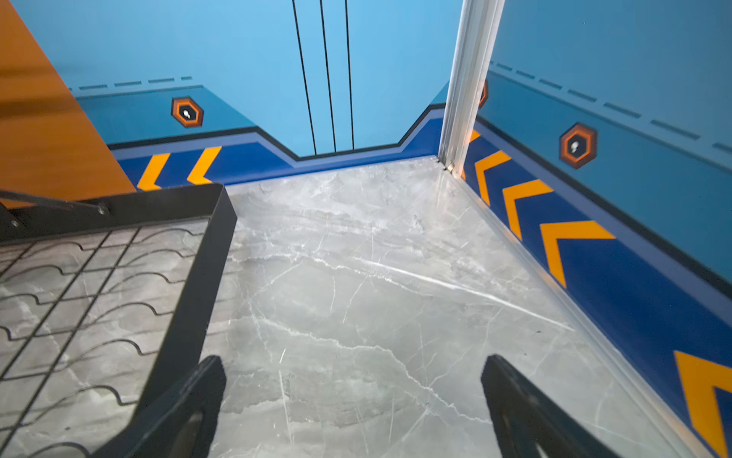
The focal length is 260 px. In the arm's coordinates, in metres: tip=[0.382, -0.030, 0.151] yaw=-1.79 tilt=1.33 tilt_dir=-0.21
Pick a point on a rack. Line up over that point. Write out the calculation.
Rack: at (198, 285)
Spot straight below the gripper: below the picture
Error right in the picture ≈ -0.151 m
Error up in the picture ≈ 0.104 m
Picture right, in the arm's axes = (cos(yaw), sin(yaw)) = (cos(-1.79), sin(-1.79)) = (-0.217, -0.976)
Picture up, in the arm's axes = (-sin(yaw), cos(yaw)) = (0.976, -0.217)
Move = error right × picture right + error up × picture up = -0.151 × (-0.217, -0.976) + 0.104 × (0.976, -0.217) = (0.134, 0.125) m
Goal = tip + move = (0.382, -0.030) + (0.134, 0.125) = (0.516, 0.095) m
Distance to move = √(0.134² + 0.125²) = 0.183 m
Lined up already (within 0.02 m)? 0.183 ≥ 0.02, so no
